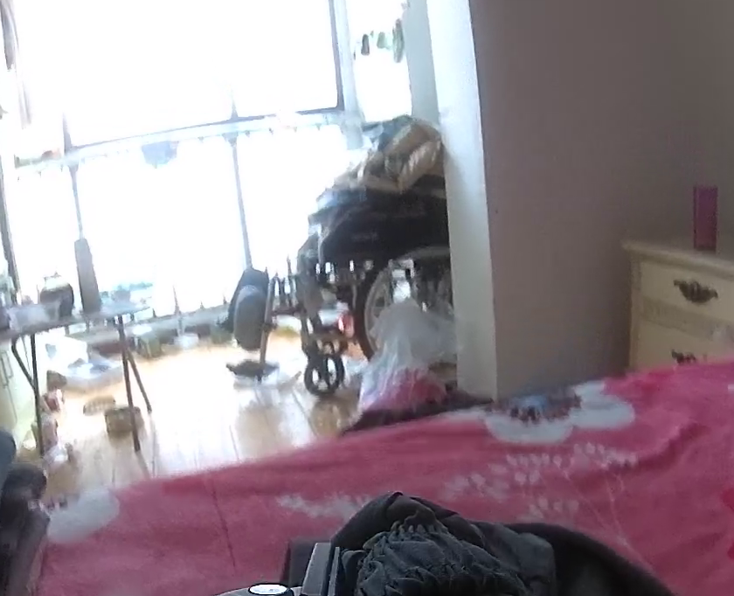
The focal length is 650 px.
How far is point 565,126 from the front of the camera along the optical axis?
1.58 m

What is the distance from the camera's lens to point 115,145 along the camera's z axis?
279.6 cm

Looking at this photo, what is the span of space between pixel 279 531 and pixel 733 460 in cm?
46.5

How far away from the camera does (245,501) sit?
60.2 centimetres

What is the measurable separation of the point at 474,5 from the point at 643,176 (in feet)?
2.06

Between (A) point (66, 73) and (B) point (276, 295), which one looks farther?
(A) point (66, 73)

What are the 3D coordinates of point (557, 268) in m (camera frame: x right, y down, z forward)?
(0.489, -0.085, 1.637)

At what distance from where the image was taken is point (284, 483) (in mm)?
632

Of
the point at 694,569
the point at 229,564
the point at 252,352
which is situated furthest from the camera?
the point at 252,352

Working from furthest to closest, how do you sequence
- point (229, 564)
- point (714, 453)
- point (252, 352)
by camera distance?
point (252, 352) > point (714, 453) > point (229, 564)

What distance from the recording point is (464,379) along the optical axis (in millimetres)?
1857

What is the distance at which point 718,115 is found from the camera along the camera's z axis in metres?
1.58

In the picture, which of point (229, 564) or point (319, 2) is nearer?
point (229, 564)

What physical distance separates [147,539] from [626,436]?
1.648ft

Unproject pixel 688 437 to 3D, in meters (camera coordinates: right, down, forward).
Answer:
(0.353, 0.141, 0.642)

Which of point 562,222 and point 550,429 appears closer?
point 550,429

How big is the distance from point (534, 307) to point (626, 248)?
28.8 cm

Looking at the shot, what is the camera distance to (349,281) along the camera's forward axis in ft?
6.82

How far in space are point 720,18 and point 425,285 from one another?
3.957 feet

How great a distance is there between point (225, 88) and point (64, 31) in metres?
0.83

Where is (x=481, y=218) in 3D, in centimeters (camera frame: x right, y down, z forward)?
(28.9, -20.7, 163.7)

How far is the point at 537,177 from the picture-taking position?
159.7 cm

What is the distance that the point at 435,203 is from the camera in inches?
76.44
